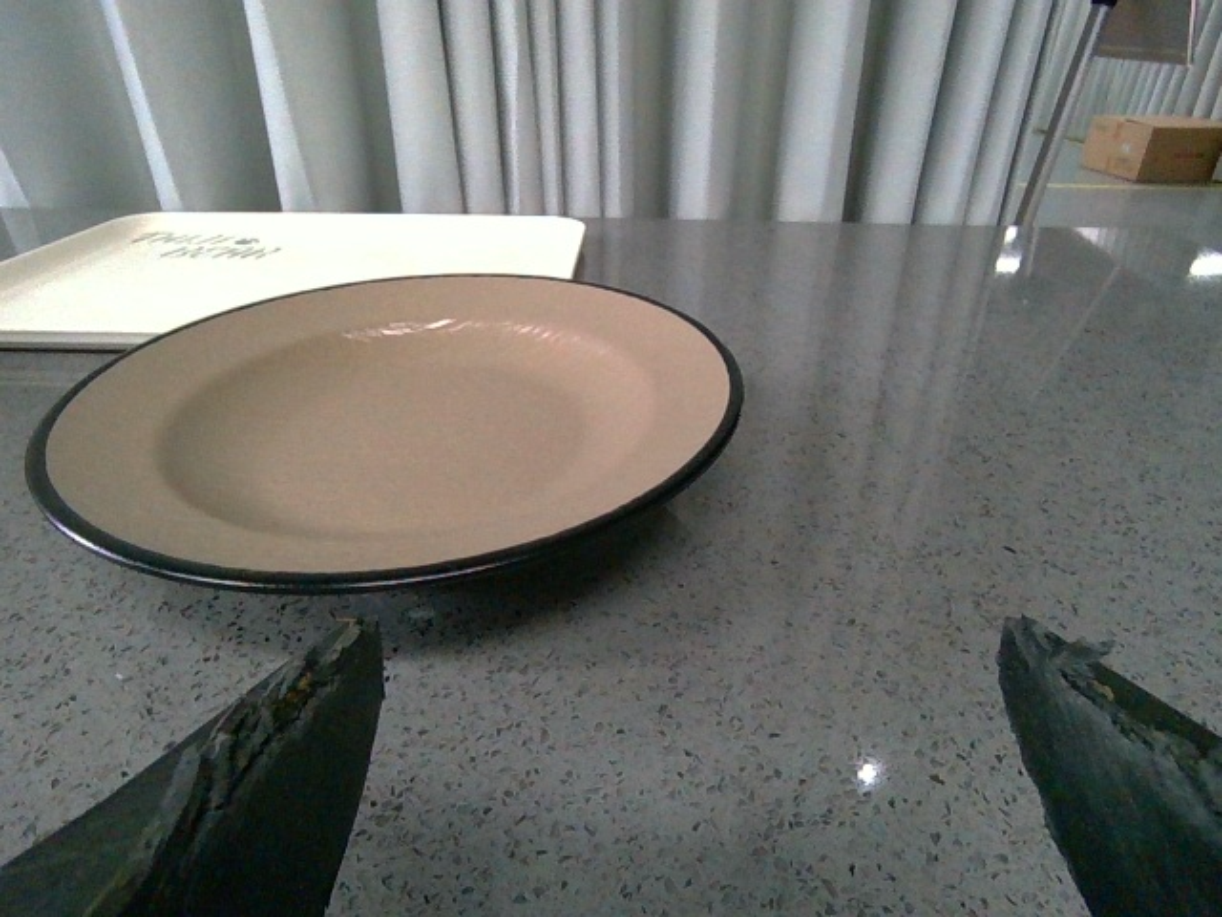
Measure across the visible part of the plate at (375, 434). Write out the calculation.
True size: about 20.6 cm
Opposite edges: (30, 486), (739, 381)
Size in the image = sqrt((739 - 30)^2 + (486 - 381)^2) = 717 px
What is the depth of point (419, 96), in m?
0.619
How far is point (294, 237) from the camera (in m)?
0.597
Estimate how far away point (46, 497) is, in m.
0.195
